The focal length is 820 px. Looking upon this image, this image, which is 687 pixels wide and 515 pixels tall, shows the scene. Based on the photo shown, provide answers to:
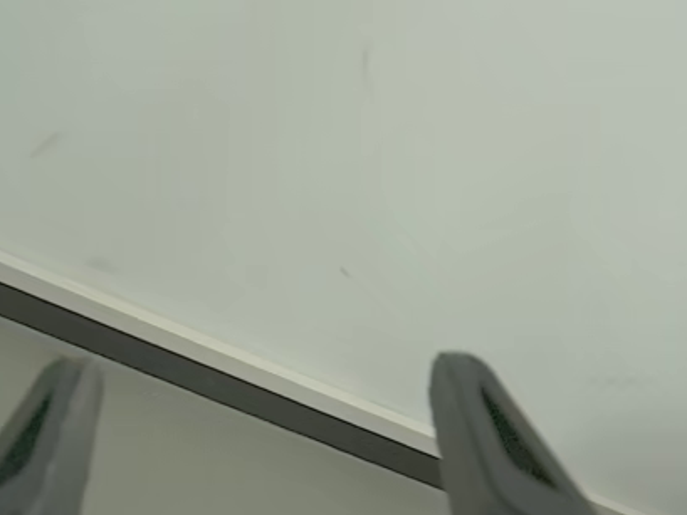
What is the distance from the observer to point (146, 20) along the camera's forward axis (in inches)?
24.92

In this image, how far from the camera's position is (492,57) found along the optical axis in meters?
0.653

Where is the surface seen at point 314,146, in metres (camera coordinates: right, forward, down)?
(-0.024, 0.690, -0.092)

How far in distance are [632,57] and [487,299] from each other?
23.9 centimetres

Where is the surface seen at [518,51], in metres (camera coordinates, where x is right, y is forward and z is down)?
(0.130, 0.650, -0.156)

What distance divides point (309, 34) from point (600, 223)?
0.297m

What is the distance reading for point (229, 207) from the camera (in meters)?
0.721

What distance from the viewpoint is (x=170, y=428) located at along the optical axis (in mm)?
778

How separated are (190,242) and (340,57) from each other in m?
0.214

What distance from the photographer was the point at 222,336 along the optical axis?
0.797 meters

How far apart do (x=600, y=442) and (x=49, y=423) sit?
85.1cm

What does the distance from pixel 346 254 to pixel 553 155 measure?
0.627ft

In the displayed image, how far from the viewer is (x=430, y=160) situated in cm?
69.8

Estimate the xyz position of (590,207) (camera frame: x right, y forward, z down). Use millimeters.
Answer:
(206, 722, -41)

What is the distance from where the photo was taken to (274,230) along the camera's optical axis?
0.732 metres

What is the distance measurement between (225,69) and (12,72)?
0.176 metres

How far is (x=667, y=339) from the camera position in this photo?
0.798m

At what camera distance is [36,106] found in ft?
2.186
